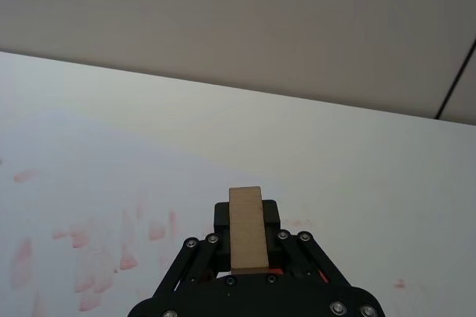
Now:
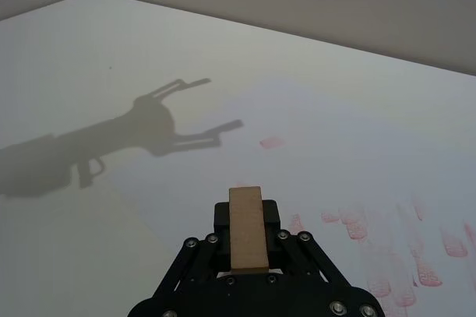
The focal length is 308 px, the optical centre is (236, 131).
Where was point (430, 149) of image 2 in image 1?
[171, 154]
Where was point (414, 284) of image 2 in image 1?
[117, 271]
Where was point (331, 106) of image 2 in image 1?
[100, 130]
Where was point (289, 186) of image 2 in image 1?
[34, 214]
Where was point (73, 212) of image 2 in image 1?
out of view
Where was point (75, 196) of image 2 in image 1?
out of view
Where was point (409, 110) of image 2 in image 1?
[165, 124]
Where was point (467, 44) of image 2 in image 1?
[212, 62]
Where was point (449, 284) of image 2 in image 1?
[145, 263]
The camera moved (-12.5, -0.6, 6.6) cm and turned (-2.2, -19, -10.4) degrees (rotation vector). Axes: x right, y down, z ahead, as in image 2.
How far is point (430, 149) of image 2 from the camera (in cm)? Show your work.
In image 1: (171, 154)
Lens distortion: small
Corrected for the turn = (171, 154) rotated by (2.2, 19, 10.4) degrees = (272, 139)
Parallax in x = 272 − 430 = -158 px
Pixels from centre = 272 − 236 = 36 px
Depth = (focal length × move right − pixels from centre × move ahead) ÷ parallax = (308 × (-12.5) − 36 × 6.6) ÷ (-158) = (-3850 − 237.6) ÷ (-158) = -4087.6 ÷ (-158) = 25.9 cm
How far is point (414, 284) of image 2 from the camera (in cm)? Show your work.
In image 1: (117, 271)
Lens distortion: small
Corrected for the turn = (117, 271) rotated by (2.2, 19, 10.4) degrees = (205, 234)
Parallax in x = 205 − 414 = -209 px
Pixels from centre = 205 − 236 = -31 px
Depth = (focal length × move right − pixels from centre × move ahead) ÷ parallax = (308 × (-12.5) − (-31) × 6.6) ÷ (-209) = (-3850 − (-204.6)) ÷ (-209) = -3645.4 ÷ (-209) = 17.4 cm
